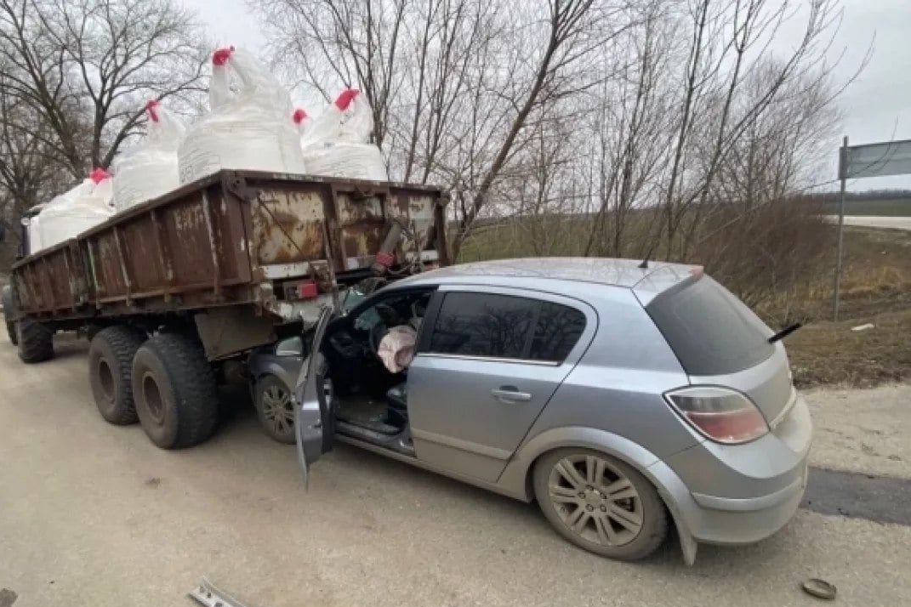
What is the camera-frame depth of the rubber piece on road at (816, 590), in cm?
223.0
